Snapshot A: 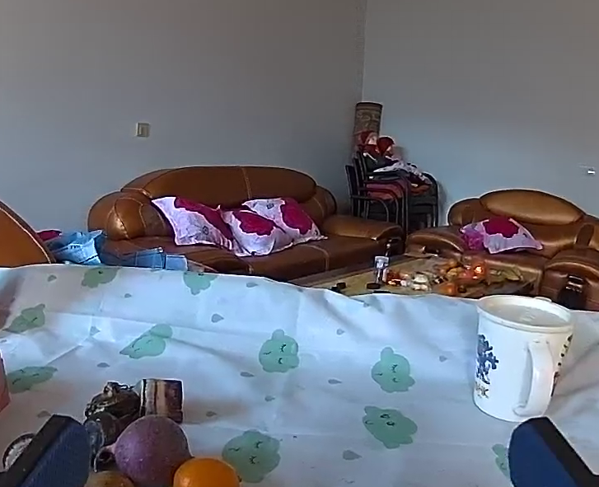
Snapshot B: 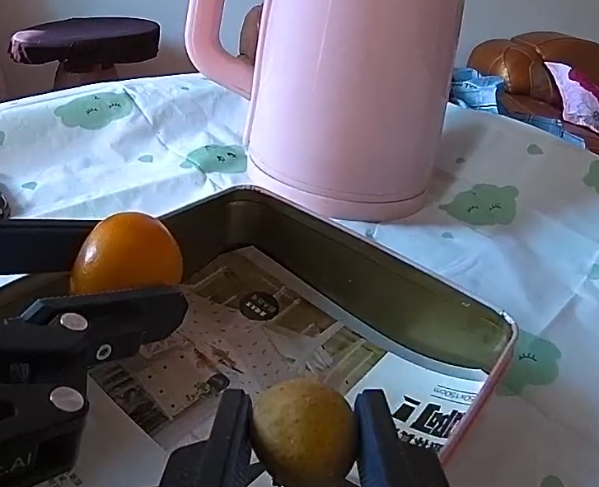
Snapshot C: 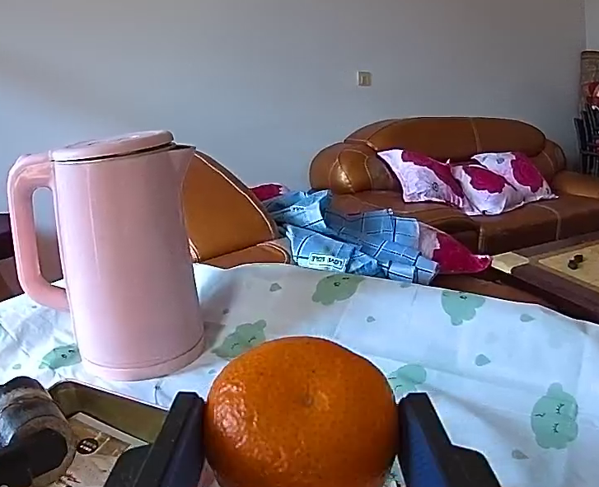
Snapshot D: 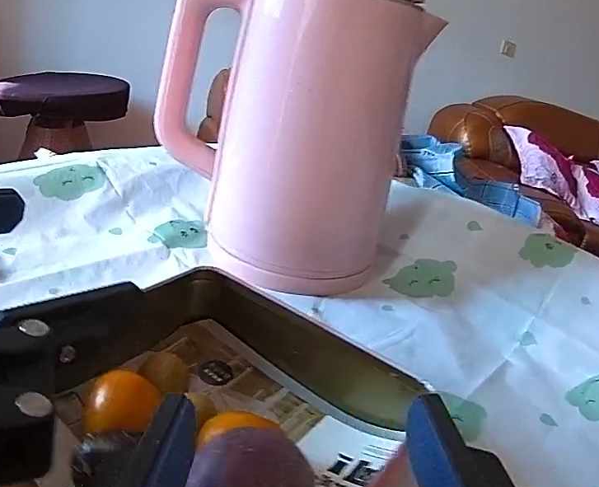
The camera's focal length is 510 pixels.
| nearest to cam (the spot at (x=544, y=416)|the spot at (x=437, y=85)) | the spot at (x=544, y=416) |
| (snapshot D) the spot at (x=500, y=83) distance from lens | 8.8 ft |
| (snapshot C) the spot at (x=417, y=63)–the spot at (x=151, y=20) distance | 5.6 ft |
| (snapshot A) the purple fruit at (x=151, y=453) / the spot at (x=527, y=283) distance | 7.9 ft |
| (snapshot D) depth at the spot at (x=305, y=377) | 0.9 ft |
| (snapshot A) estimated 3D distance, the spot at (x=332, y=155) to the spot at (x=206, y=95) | 5.2 ft |
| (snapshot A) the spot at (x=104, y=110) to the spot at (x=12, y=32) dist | 2.5 ft |
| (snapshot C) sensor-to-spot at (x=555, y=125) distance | 12.6 ft |
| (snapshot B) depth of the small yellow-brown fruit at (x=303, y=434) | 0.3 ft |
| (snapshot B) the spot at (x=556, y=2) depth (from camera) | 7.8 ft |
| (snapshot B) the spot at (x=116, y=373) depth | 0.6 ft |
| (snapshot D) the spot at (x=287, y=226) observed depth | 1.2 ft |
